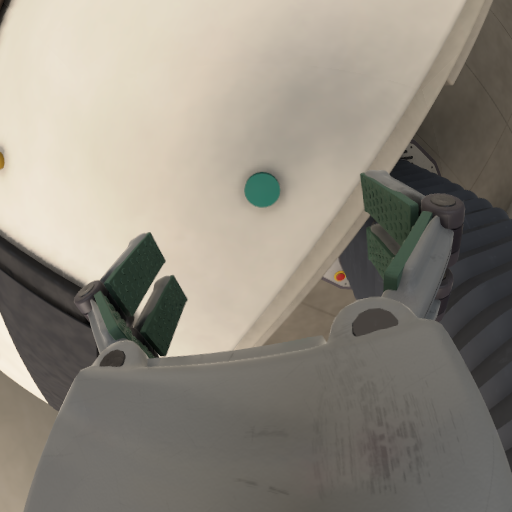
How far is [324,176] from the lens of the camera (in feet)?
0.696

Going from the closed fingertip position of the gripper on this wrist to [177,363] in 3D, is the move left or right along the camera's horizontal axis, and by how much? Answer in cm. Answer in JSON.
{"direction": "left", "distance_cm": 2.0}

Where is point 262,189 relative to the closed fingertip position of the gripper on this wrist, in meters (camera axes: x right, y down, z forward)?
(0.003, -0.053, 0.084)

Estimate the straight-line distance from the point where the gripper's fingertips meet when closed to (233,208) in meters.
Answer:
0.113

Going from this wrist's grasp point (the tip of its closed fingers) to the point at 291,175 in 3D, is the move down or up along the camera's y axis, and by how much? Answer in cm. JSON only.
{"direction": "up", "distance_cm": 6.7}

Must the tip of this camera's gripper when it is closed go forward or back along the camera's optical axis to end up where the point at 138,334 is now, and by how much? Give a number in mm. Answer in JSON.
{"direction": "back", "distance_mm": 26}

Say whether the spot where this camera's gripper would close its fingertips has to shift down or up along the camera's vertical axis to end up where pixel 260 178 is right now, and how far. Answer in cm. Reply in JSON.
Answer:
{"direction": "up", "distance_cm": 6.1}

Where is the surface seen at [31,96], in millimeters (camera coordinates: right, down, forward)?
(-259, -184, 154)

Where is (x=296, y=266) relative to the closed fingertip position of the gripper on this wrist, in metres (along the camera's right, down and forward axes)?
(0.041, 0.018, 0.138)

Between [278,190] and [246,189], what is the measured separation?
0.094ft

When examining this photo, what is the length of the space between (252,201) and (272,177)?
29 millimetres

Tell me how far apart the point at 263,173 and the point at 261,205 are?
0.098ft

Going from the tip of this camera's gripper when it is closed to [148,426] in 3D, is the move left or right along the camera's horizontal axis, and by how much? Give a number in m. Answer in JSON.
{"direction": "left", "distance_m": 0.020}

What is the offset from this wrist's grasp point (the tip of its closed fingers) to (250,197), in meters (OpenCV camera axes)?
(-0.008, -0.046, 0.088)

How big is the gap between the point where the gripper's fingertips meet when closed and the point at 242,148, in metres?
0.115

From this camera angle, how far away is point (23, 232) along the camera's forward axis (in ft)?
0.815

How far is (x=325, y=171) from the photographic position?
0.209 metres

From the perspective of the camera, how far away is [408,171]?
1.719 ft

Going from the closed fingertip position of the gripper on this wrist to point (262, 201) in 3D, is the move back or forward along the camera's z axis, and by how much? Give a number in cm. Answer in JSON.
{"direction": "forward", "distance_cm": 9.0}

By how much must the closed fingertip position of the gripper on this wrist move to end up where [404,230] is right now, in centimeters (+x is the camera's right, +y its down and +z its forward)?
(5.0, -0.3, -5.2)
